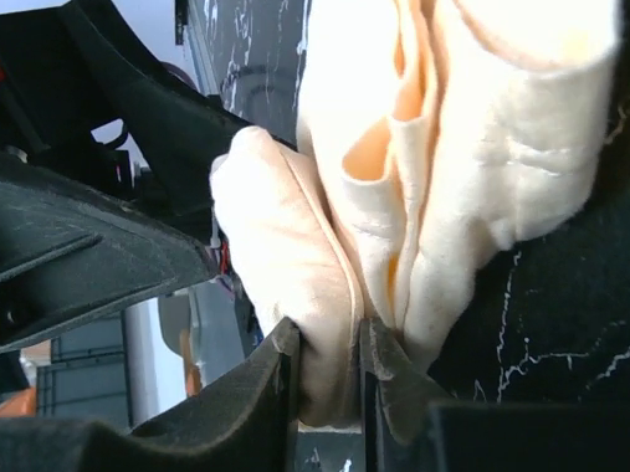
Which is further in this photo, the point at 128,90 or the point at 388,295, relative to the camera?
the point at 128,90

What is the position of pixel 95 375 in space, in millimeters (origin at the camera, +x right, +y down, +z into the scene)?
(-1036, 666, 2612)

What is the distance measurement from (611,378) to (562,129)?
41 millimetres

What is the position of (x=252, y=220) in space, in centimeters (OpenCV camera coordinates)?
(-1.6, -0.4, 15.0)

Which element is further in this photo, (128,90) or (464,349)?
(128,90)

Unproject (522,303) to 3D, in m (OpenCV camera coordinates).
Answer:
(0.042, 0.013, 0.104)

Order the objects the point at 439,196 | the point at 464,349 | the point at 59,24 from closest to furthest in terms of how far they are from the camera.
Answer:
the point at 439,196 < the point at 464,349 < the point at 59,24

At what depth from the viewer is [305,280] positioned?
0.458ft

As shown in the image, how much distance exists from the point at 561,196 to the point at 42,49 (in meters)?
0.22

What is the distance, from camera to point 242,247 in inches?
6.03

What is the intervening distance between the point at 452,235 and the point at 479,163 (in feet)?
0.06

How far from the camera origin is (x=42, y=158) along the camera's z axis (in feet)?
0.74

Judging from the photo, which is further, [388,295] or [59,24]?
[59,24]

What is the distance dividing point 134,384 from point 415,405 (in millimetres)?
2699

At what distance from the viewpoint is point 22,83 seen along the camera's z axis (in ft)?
0.71

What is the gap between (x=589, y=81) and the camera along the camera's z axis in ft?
0.23

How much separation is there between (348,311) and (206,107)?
0.430 ft

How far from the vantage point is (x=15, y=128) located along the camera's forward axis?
0.22 m

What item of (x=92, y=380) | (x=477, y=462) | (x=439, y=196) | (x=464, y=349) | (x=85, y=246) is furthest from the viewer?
(x=92, y=380)

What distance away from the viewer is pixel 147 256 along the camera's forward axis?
165 mm

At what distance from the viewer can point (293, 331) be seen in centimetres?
13.2

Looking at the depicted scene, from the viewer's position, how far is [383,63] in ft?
0.35

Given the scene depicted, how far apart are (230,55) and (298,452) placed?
0.854ft
